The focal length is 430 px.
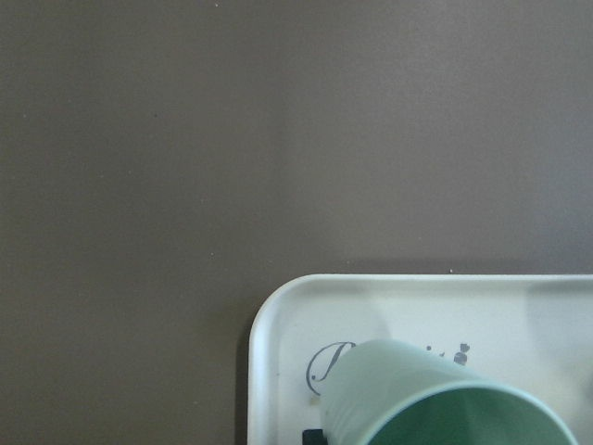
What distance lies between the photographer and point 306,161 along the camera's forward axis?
23.3cm

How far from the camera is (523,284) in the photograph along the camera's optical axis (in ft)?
0.77

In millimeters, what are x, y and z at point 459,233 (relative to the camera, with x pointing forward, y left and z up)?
(238, -89, -4)

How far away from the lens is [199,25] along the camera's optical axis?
233mm

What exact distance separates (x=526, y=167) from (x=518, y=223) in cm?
3.3

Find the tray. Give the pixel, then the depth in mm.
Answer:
(278, 352), 222 mm

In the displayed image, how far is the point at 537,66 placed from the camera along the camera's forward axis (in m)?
0.25

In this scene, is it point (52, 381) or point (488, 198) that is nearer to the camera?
point (52, 381)

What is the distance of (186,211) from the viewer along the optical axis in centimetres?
22.5

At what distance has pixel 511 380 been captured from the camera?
23.2cm

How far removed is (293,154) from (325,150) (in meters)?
0.02

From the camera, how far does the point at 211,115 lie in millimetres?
230

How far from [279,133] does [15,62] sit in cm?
14.2

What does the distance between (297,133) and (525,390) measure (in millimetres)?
186

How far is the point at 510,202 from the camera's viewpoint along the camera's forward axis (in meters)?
0.24

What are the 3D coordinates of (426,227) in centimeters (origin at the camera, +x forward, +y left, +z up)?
(23.6, -7.1, -0.1)

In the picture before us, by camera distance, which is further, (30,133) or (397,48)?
(397,48)
